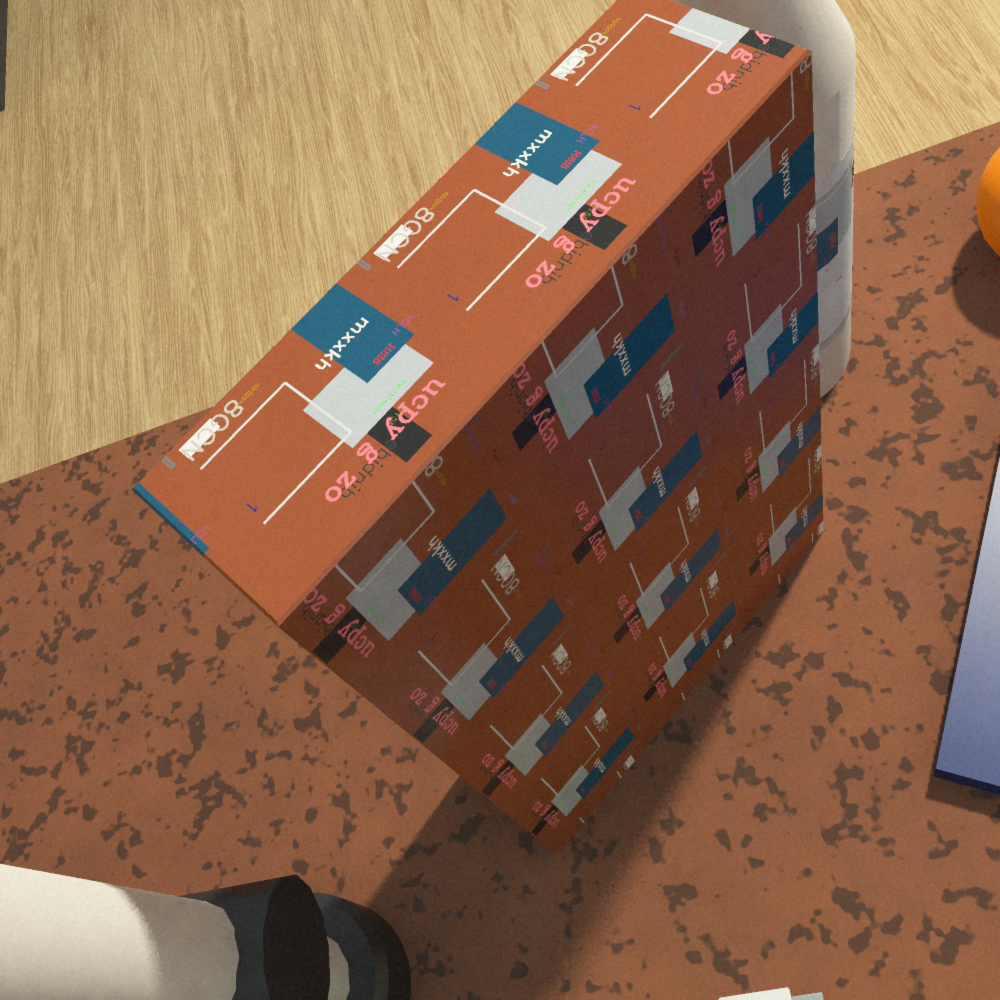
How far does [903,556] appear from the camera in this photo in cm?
49.0

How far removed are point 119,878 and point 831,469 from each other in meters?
0.393

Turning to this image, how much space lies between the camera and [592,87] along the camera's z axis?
285 millimetres

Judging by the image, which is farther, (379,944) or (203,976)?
(379,944)

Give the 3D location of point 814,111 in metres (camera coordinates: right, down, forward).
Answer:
(0.110, -0.136, 0.380)

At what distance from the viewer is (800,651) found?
1.583 ft

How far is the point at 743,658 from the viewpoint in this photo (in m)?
0.488

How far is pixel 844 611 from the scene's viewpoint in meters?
0.486

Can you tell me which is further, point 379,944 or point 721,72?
point 379,944

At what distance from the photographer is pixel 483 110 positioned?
1615 mm

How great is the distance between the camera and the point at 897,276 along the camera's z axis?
1.833 ft

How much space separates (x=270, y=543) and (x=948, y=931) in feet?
1.061

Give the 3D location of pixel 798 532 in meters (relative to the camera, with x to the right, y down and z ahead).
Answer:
(0.132, 0.014, 0.478)

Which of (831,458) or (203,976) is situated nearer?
(203,976)

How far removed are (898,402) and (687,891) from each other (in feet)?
0.824

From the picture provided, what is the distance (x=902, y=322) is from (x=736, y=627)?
0.185 meters

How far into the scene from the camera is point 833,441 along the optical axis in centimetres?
52.6
